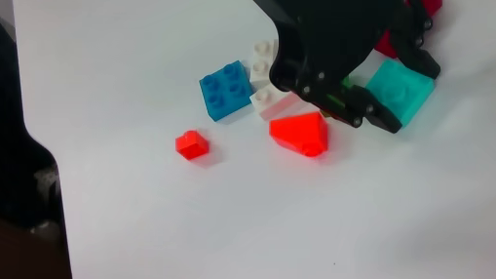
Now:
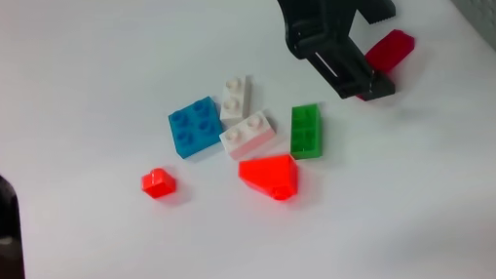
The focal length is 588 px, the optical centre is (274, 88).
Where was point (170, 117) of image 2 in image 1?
[200, 82]
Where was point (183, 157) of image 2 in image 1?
[215, 120]
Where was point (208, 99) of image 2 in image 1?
[237, 62]
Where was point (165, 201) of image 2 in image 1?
[199, 162]
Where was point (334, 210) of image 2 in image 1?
[365, 164]
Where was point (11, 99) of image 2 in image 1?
[47, 72]
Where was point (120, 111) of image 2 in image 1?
[152, 79]
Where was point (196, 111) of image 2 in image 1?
[226, 75]
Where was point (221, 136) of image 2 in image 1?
[252, 97]
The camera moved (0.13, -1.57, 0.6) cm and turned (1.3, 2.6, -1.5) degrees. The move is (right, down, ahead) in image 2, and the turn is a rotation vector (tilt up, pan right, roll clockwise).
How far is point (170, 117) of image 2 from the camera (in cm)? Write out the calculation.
Match in image 1: (200, 82)
Lens distortion: small
Without the rotation = (200, 82) rotated by (-1.3, -2.6, 1.5) degrees = (173, 93)
Parallax in y = 93 − 117 = -24 px
Pixels from centre = 93 − 88 = 5 px
Depth = (focal length × move down − pixels from centre × move ahead) ÷ parallax = (588 × (-1.57) − 5 × 0.6) ÷ (-24) = (-923.16 − 3) ÷ (-24) = -926.16 ÷ (-24) = 38.6 cm
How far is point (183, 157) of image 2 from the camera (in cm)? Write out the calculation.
Match in image 1: (215, 120)
Lens distortion: small
Without the rotation = (215, 120) rotated by (-1.3, -2.6, 1.5) degrees = (187, 132)
Parallax in y = 132 − 157 = -25 px
Pixels from centre = 132 − 88 = 44 px
Depth = (focal length × move down − pixels from centre × move ahead) ÷ parallax = (588 × (-1.57) − 44 × 0.6) ÷ (-25) = (-923.16 − 26.4) ÷ (-25) = -949.56 ÷ (-25) = 38.0 cm
